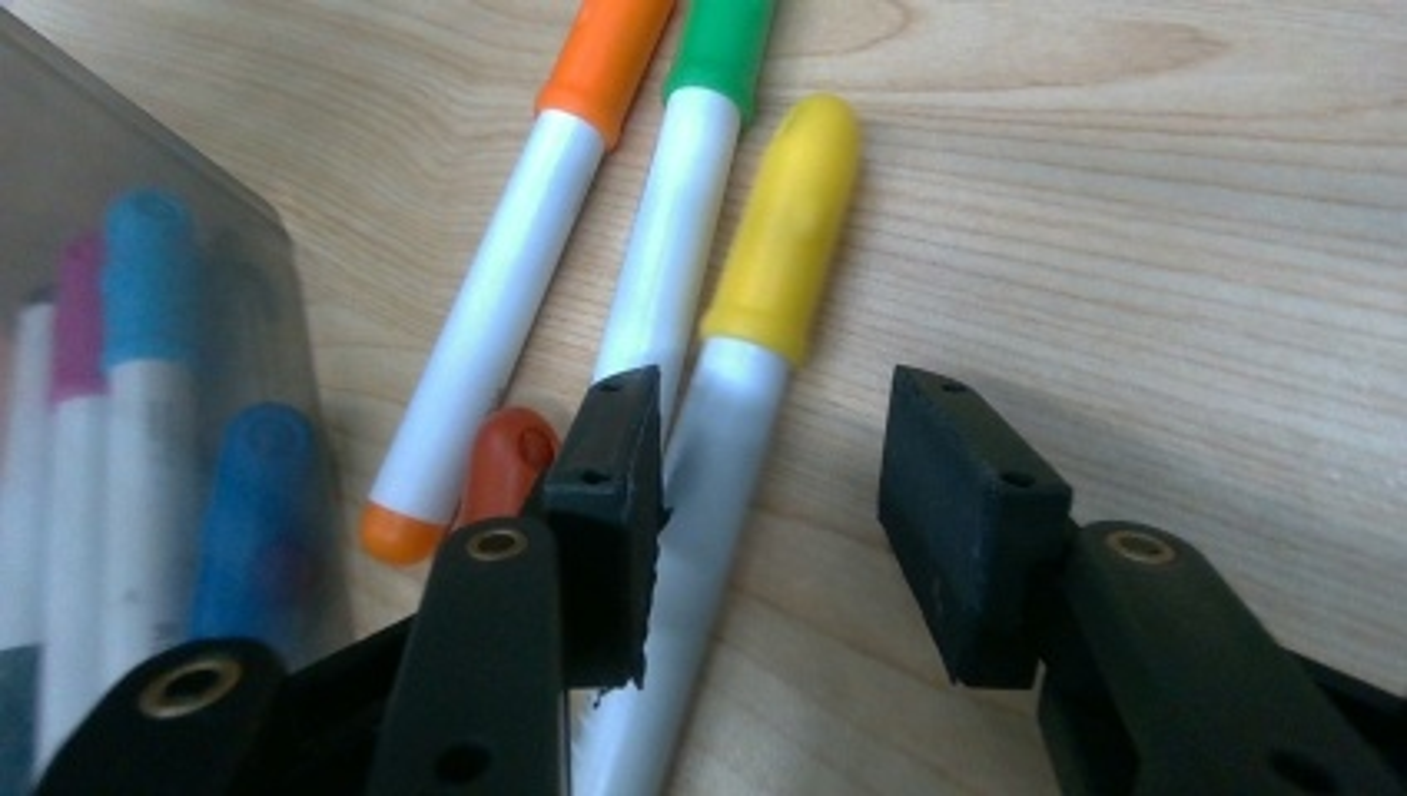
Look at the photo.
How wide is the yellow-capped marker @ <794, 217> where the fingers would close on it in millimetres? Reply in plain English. It's about 15 mm across.
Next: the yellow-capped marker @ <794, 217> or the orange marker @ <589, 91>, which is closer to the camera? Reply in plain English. The yellow-capped marker, I think.
